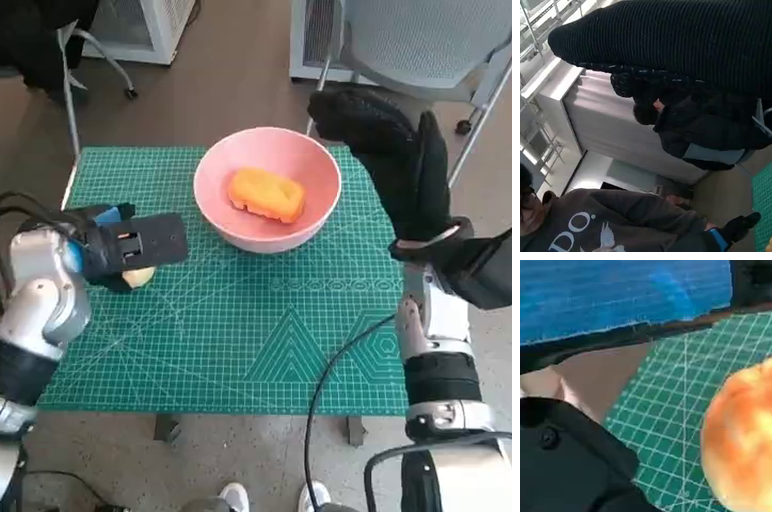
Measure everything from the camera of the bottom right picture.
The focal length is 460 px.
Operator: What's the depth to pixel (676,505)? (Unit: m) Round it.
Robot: about 0.23 m
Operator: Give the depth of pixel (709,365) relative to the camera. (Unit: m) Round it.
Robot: about 0.28 m
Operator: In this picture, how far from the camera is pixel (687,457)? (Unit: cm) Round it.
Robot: about 25 cm
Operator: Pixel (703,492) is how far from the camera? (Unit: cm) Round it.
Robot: about 23 cm
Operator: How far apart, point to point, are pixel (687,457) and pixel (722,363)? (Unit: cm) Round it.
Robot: about 6 cm
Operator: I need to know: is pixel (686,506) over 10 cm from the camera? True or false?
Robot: true
